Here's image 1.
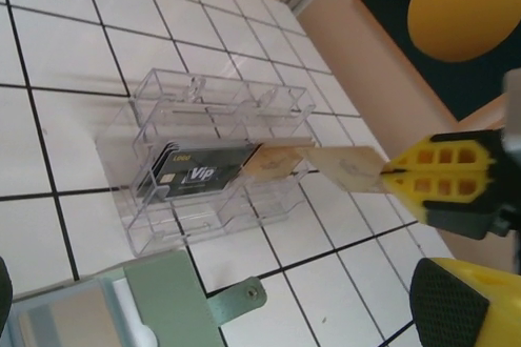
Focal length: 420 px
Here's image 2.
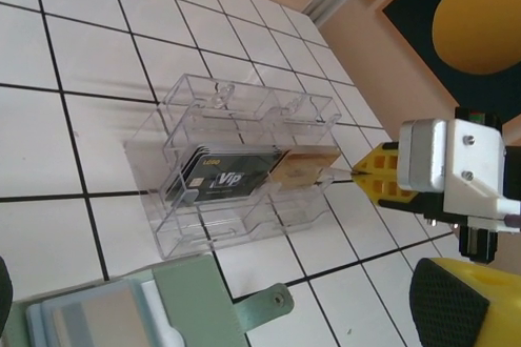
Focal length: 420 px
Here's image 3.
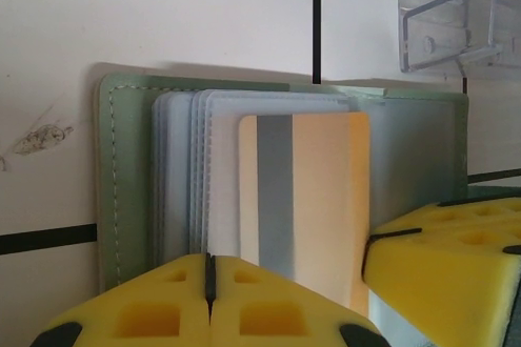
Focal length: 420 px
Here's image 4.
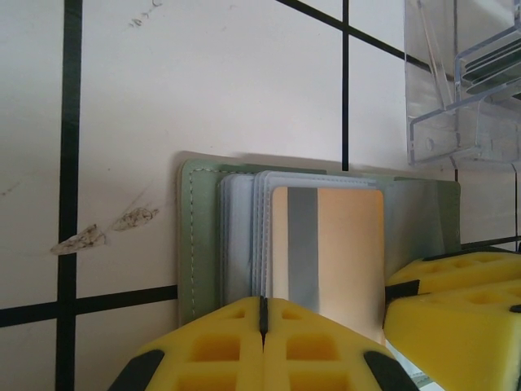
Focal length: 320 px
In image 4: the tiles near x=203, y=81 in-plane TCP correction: left by 1.8 cm, up by 6.0 cm
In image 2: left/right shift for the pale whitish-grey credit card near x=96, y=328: left by 6.6 cm
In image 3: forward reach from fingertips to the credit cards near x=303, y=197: 2.4 cm
